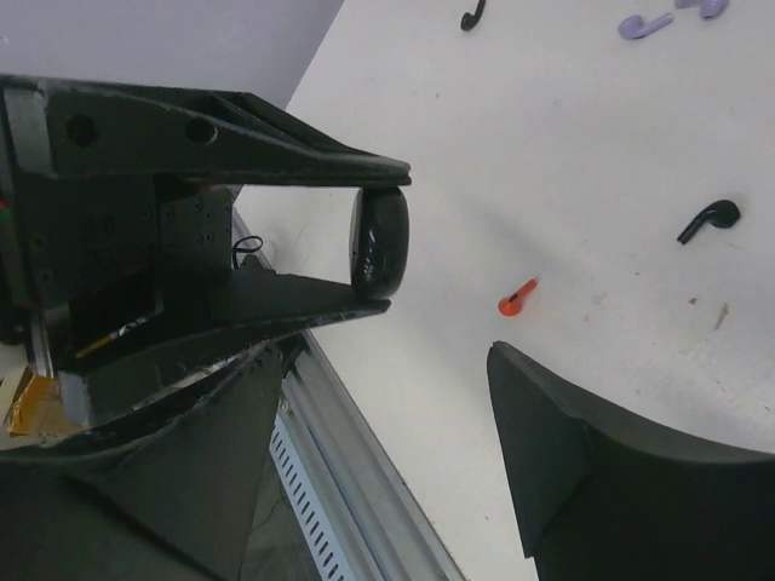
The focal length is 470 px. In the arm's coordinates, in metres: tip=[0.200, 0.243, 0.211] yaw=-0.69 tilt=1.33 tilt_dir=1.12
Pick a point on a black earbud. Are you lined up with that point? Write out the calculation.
Black earbud: at (722, 212)
Spot straight below the gripper: (611, 406)
Error right in the picture ≈ 0.079 m
Error up in the picture ≈ 0.098 m
Picture right, in the arm's axes = (cos(yaw), sin(yaw)) = (cos(-0.69), sin(-0.69)) = (0.771, -0.637)
Picture up, in the arm's axes = (-sin(yaw), cos(yaw)) = (0.637, 0.771)
Move = error right * picture right + error up * picture up = 0.079 * (0.771, -0.637) + 0.098 * (0.637, 0.771) = (0.123, 0.025) m
Target = tip + move = (0.200, 0.243) + (0.123, 0.025) = (0.323, 0.268) m
Distance to move = sqrt(0.123^2 + 0.025^2) = 0.126 m
Lined up (within 0.02 m)? 0.126 >= 0.02, so no
